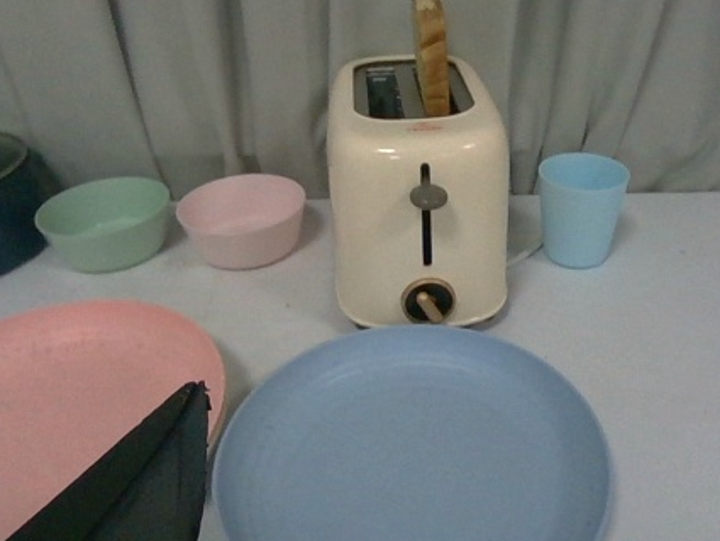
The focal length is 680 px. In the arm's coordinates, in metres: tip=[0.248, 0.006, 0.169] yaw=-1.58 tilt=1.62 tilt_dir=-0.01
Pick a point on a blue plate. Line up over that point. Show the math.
Blue plate: at (412, 484)
Spot straight below the gripper: below the image
Offset right in the image ≈ -0.008 m
Offset up in the image ≈ 0.210 m
Image right, in the arm's axes = (cos(yaw), sin(yaw)) = (cos(-1.58), sin(-1.58)) = (-0.009, -1.000)
Image up, in the arm's axes = (-sin(yaw), cos(yaw)) = (1.000, -0.009)
Move = offset right × image right + offset up × image up = -0.008 × (-0.009, -1.000) + 0.210 × (1.000, -0.009) = (0.210, 0.006) m
New position = tip + move = (0.248, 0.006) + (0.210, 0.006) = (0.458, 0.012) m
Distance to move = √(0.210² + 0.006²) = 0.210 m
Lined up before moving (within 0.02 m)? 0.210 ≥ 0.02, so no
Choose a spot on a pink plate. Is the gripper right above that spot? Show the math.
Pink plate: at (12, 421)
Spot straight below the gripper: below the image
Offset right in the image ≈ -0.274 m
Offset up in the image ≈ 0.260 m
Image right, in the arm's axes = (cos(yaw), sin(yaw)) = (cos(-1.58), sin(-1.58)) = (-0.009, -1.000)
Image up, in the arm's axes = (-sin(yaw), cos(yaw)) = (1.000, -0.009)
Move = offset right × image right + offset up × image up = -0.274 × (-0.009, -1.000) + 0.260 × (1.000, -0.009) = (0.262, 0.272) m
New position = tip + move = (0.248, 0.006) + (0.262, 0.272) = (0.510, 0.278) m
Distance to move = √(0.262² + 0.272²) = 0.378 m
Lined up (within 0.02 m)? 0.378 ≥ 0.02, so no
